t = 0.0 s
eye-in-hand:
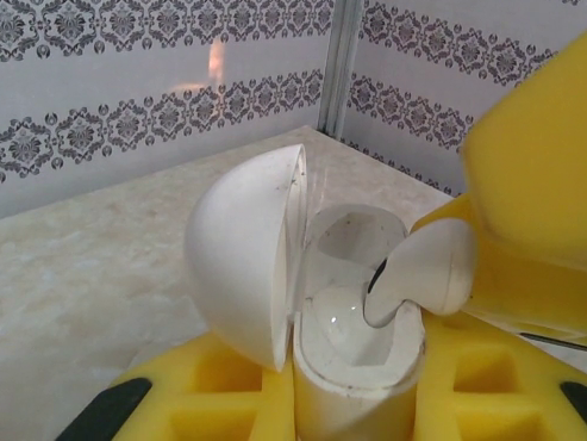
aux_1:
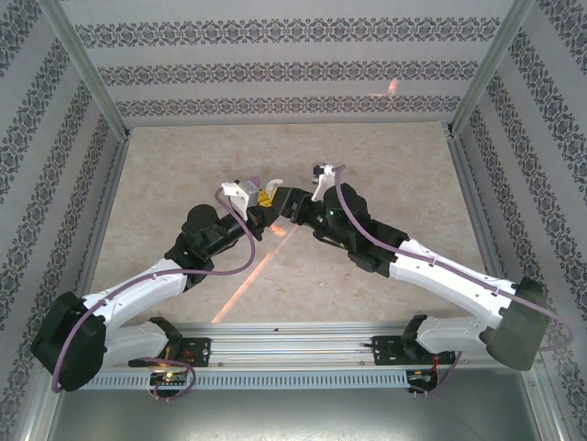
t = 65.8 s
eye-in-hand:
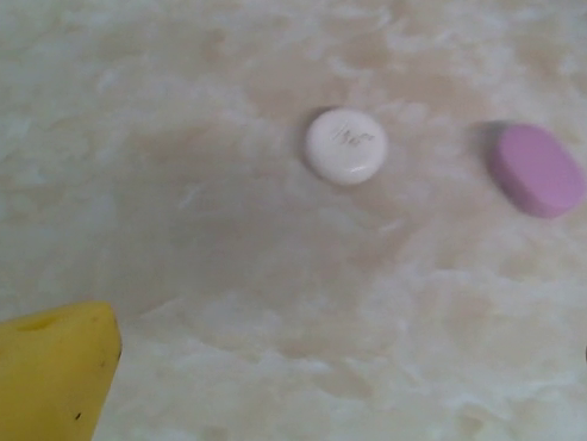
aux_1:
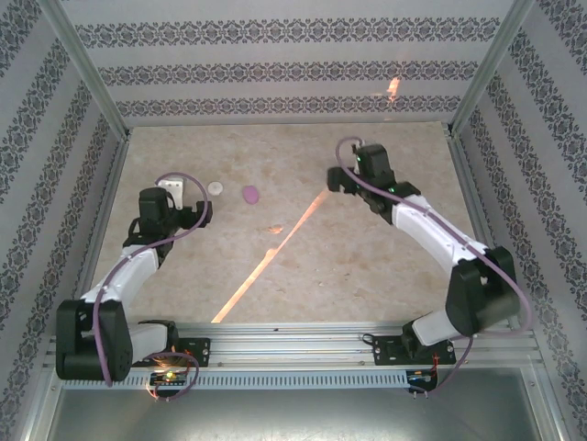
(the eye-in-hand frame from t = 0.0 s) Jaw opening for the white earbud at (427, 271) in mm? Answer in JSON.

{"value_mm": 15}

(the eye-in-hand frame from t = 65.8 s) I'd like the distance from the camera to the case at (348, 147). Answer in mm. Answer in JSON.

{"value_mm": 276}

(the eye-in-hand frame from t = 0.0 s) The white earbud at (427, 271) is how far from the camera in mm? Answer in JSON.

{"value_mm": 73}

